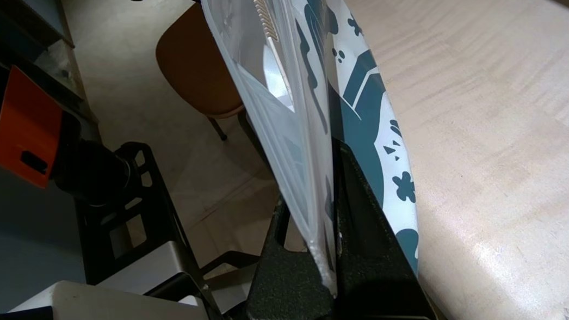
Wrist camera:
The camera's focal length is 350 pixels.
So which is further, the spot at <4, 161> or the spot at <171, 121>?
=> Between the spot at <4, 161> and the spot at <171, 121>, the more distant from the lens is the spot at <171, 121>.
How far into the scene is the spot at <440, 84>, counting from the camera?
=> Relative to the camera, the spot at <440, 84> sits at a depth of 0.27 m.
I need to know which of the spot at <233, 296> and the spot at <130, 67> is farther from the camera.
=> Of the spot at <233, 296> and the spot at <130, 67>, the camera is farther from the spot at <130, 67>.
